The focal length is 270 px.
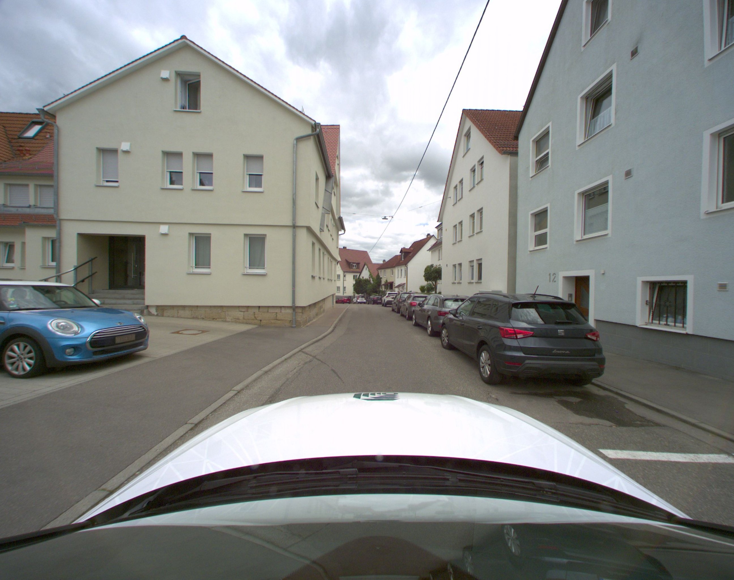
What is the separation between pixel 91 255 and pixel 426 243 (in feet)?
119

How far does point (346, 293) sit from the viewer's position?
64.8m

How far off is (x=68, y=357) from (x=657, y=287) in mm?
11209

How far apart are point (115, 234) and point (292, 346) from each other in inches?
332

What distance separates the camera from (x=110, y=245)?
36.6 feet

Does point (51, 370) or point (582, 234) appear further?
point (582, 234)

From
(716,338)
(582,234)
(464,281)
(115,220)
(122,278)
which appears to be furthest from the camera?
(464,281)

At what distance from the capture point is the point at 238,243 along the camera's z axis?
986cm

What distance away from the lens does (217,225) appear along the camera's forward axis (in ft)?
33.3

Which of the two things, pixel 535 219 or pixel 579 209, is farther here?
pixel 535 219

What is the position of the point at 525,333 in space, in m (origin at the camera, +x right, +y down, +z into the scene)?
(2.33, 0.67, 4.18)

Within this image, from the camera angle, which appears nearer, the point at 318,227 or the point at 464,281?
the point at 318,227

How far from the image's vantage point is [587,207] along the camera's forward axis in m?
8.11

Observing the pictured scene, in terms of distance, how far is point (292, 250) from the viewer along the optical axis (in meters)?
10.3

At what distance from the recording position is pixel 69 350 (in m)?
4.24

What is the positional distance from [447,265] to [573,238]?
12.8 m

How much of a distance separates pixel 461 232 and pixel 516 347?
15692 millimetres

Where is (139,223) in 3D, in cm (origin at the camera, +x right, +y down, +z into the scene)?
(-849, -234, 1003)

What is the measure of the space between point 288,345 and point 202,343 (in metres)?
2.07

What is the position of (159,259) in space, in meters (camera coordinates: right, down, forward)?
(-7.76, -1.05, 10.03)

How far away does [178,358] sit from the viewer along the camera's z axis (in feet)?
18.0

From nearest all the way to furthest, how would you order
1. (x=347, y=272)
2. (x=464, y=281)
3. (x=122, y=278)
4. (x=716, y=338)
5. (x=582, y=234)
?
(x=716, y=338) < (x=582, y=234) < (x=122, y=278) < (x=464, y=281) < (x=347, y=272)

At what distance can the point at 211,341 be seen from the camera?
23.3 ft
